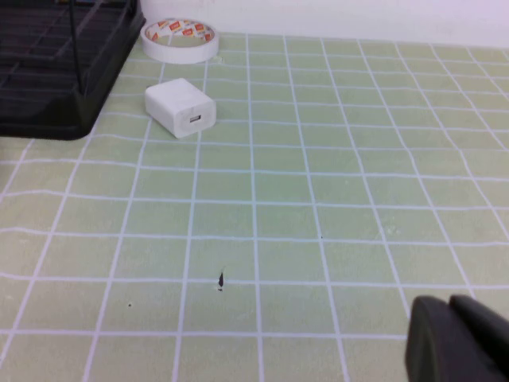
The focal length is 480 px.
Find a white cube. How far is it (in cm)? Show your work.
Location: (176, 103)
Opposite edges: (155, 85), (205, 128)
Span in pixels = sqrt((205 - 155)**2 + (128 - 85)**2) = 66 px
True span ~ 6.3 cm
Depth = focal length * true span / span in pixels = 480 * 6.3 / 66 = 45.8 cm
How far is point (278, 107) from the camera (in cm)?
51.2
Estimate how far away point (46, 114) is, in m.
0.424
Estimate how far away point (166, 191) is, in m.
0.393
